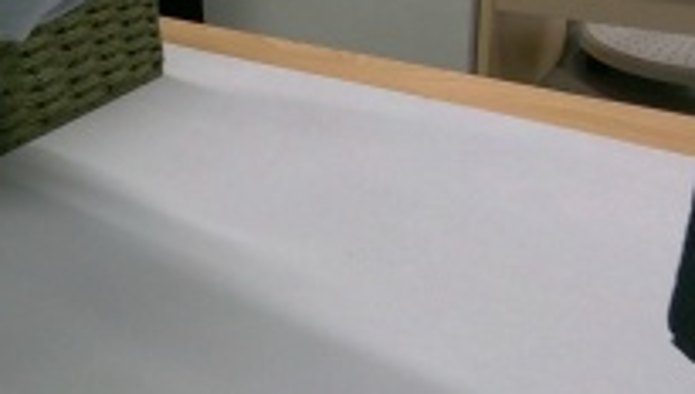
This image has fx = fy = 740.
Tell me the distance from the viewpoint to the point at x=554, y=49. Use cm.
197 centimeters or so.
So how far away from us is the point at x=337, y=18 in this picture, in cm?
It's roughly 167 centimeters from the lens.
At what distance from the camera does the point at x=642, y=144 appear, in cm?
Looks like 48 centimeters.
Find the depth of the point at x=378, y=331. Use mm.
Looks like 306 millimeters.
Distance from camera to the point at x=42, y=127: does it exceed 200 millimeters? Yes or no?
yes
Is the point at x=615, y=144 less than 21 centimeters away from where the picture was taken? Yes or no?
no
